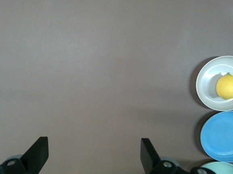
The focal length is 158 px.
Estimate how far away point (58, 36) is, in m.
0.602
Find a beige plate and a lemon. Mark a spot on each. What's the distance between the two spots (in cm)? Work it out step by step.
Beige plate: at (206, 84), depth: about 57.4 cm
Lemon: at (225, 86), depth: about 52.3 cm
Offset across the image: about 3.2 cm
Depth offset = 57.4 - 52.3 = 5.1 cm
Total distance = sqrt(offset across the image^2 + depth offset^2) = sqrt(3.2^2 + 5.1^2) = 6.0 cm
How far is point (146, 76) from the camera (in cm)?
59.6
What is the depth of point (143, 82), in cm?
59.9
